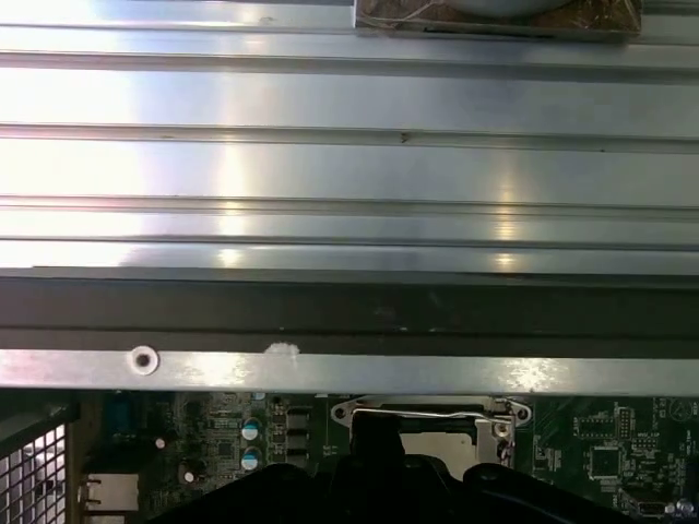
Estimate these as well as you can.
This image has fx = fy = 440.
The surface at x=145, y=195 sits 24.4 centimeters from the camera.
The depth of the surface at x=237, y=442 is 22.0 centimeters.
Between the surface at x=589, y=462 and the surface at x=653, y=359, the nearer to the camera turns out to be the surface at x=653, y=359.
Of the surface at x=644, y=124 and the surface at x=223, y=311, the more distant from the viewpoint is the surface at x=644, y=124.
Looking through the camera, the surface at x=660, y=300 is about 7.1 centimeters away.
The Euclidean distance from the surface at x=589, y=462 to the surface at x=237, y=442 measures 18.3 centimeters.
